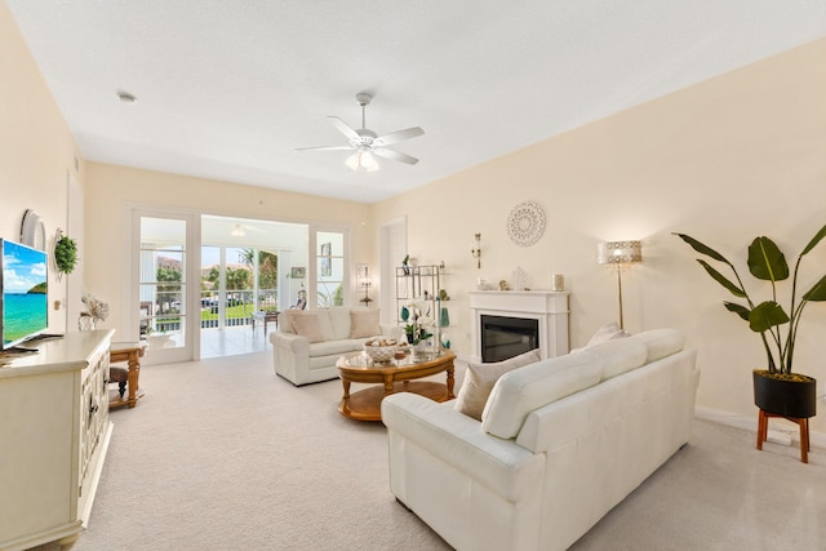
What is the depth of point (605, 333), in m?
2.662
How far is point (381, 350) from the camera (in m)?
3.361
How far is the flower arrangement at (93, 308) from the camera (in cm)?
362.7
